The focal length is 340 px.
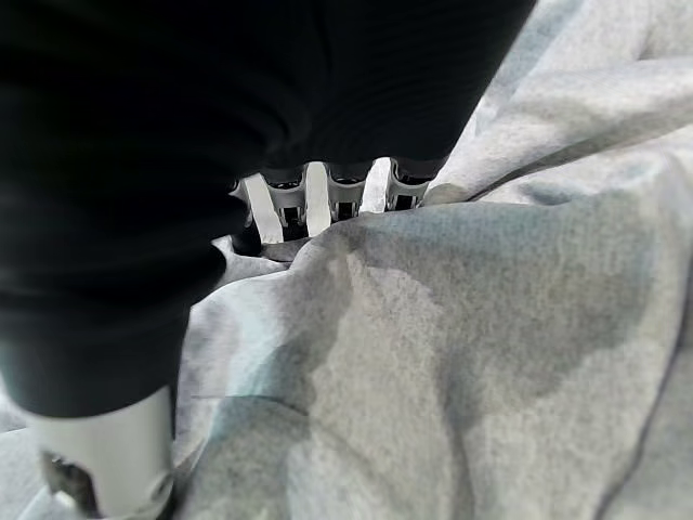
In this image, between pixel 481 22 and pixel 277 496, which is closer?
pixel 481 22

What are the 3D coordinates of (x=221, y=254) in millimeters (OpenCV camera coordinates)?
(-23, -5, 73)

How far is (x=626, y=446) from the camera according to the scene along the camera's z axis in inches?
3.51

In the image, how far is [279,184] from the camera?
4.32 inches

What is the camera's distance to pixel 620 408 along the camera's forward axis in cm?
9.3

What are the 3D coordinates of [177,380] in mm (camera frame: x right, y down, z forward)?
(-35, 24, 79)

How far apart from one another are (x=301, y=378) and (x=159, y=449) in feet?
0.13

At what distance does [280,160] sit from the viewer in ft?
0.28

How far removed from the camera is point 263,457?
0.09 meters

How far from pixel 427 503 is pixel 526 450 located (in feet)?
0.10

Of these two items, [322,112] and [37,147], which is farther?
[322,112]

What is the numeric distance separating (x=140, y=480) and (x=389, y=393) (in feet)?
0.21

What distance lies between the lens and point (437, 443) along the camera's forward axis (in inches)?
3.81

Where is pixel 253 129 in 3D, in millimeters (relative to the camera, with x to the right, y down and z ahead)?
(-14, -26, 62)

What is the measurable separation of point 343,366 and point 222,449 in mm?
40

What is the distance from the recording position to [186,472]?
0.311 ft

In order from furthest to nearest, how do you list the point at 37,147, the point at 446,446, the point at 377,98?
the point at 446,446, the point at 377,98, the point at 37,147

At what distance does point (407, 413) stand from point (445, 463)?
16 mm

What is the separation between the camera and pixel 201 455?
95mm

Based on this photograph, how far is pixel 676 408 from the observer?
89 mm

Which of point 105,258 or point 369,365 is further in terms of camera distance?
point 369,365

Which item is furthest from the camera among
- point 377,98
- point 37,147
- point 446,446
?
point 446,446

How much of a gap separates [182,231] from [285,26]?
3.6cm
